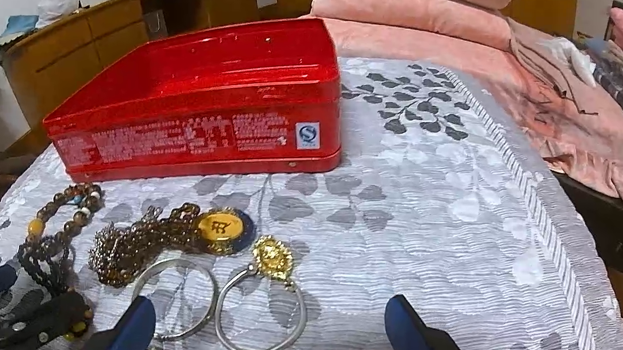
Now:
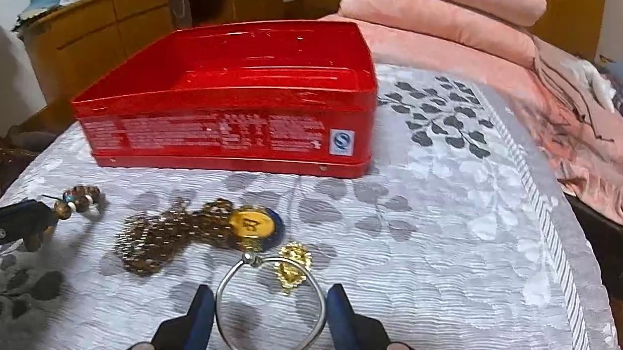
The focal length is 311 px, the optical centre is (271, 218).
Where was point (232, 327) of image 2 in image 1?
[206, 332]
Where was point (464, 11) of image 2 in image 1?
[436, 0]
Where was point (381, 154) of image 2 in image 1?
[352, 145]
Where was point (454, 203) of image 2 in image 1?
[431, 187]
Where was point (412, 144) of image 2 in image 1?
[385, 132]
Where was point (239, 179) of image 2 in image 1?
[209, 183]
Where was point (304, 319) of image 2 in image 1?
[278, 318]
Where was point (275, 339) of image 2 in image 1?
[249, 341]
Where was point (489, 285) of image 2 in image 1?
[475, 268]
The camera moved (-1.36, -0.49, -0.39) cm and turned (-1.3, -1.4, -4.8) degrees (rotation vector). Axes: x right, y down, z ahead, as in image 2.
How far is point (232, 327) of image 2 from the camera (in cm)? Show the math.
Same point in image 1: (206, 332)
Lens distortion: too large to triangulate
Depth by eye ≈ 14.8 cm
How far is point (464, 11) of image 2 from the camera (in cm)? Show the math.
Same point in image 1: (436, 0)
Lens distortion: too large to triangulate
Depth by eye ≈ 59.6 cm
